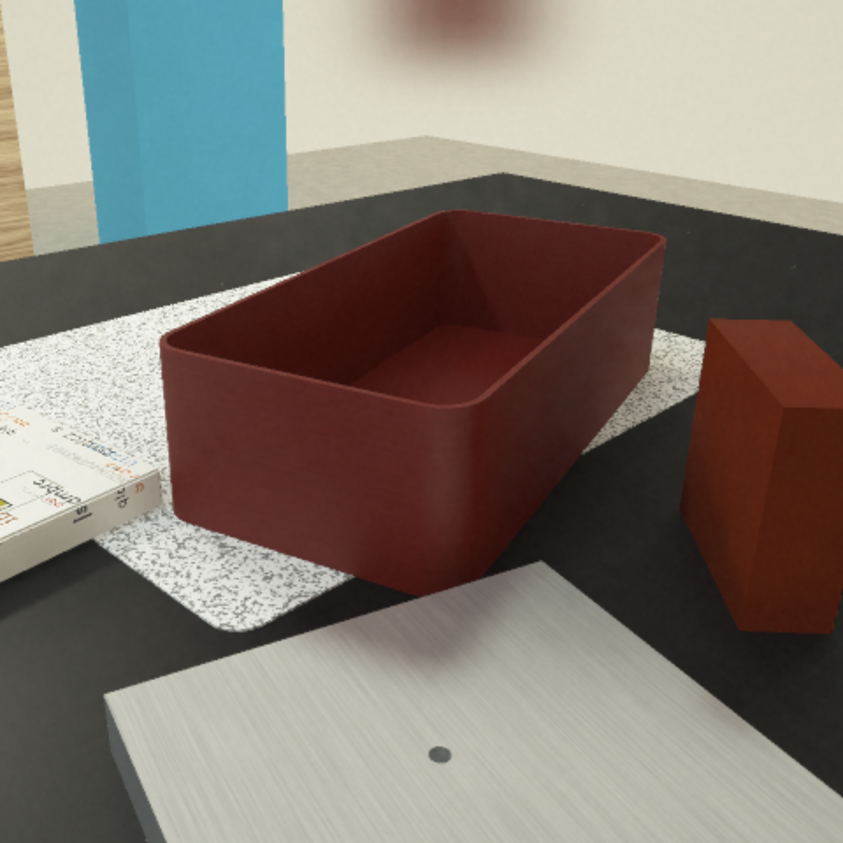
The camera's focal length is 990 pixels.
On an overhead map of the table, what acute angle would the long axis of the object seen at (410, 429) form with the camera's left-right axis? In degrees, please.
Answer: Roughly 64°
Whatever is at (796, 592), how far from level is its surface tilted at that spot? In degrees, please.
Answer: Roughly 90°
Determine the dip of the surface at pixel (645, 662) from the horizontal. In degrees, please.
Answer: Roughly 0°
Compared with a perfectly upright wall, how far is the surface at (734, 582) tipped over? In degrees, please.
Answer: Roughly 0°
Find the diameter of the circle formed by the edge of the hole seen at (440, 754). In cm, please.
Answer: Roughly 0.5 centimetres
